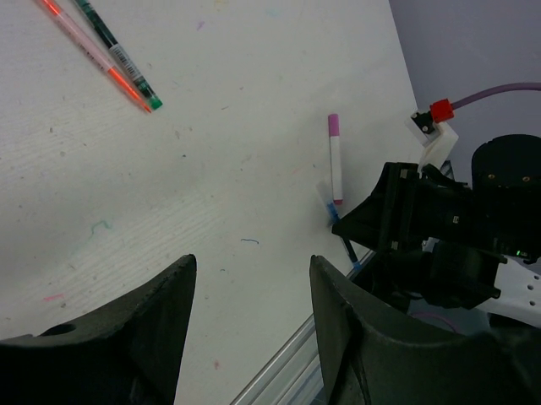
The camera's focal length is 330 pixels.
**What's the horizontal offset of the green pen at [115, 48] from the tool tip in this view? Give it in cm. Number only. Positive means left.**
12.2

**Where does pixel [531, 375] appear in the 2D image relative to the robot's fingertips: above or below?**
below

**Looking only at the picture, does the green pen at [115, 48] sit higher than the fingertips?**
yes

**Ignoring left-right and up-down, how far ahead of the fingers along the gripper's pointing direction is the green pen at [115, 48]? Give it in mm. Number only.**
195

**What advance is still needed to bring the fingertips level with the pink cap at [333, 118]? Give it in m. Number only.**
0.301

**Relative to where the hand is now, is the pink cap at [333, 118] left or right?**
right

